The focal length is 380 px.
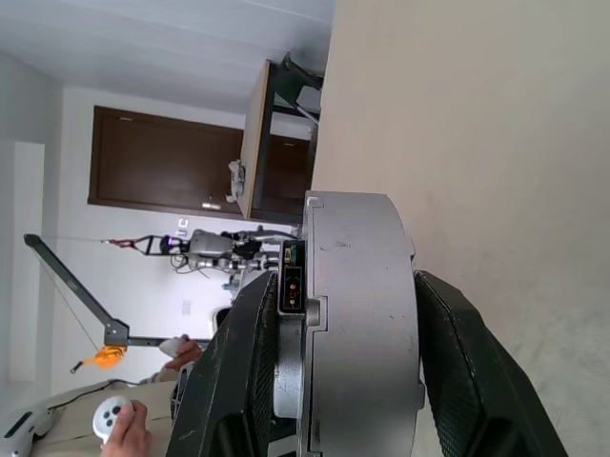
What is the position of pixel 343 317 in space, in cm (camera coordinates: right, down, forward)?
(0.9, 1.9, 8.0)

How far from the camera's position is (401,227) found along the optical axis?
95 millimetres

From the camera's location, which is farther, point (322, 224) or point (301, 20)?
point (301, 20)

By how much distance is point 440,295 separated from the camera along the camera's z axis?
3.24 inches

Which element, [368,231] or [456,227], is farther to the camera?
[456,227]

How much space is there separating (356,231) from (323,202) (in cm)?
1.5

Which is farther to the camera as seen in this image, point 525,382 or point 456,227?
point 456,227

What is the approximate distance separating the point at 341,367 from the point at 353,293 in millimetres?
16

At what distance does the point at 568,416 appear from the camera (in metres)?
0.159

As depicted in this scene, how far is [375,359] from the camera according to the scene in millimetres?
78

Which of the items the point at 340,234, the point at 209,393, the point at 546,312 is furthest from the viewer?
the point at 546,312

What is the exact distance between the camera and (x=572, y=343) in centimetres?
16.1

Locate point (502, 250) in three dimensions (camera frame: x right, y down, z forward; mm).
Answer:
(111, 13, 205)

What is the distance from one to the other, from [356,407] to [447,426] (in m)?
0.018

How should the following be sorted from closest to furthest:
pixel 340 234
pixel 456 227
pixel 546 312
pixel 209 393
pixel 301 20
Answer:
1. pixel 209 393
2. pixel 340 234
3. pixel 546 312
4. pixel 456 227
5. pixel 301 20

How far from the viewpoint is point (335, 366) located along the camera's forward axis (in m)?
0.078

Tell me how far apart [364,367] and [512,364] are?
0.027 meters

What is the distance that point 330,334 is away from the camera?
0.079 meters

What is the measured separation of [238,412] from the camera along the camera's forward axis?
61 millimetres

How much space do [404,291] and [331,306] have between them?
17 mm

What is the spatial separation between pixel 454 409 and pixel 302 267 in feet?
0.151

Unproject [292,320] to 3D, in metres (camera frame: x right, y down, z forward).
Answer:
(-0.002, 0.022, 0.090)

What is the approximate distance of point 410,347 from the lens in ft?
0.258
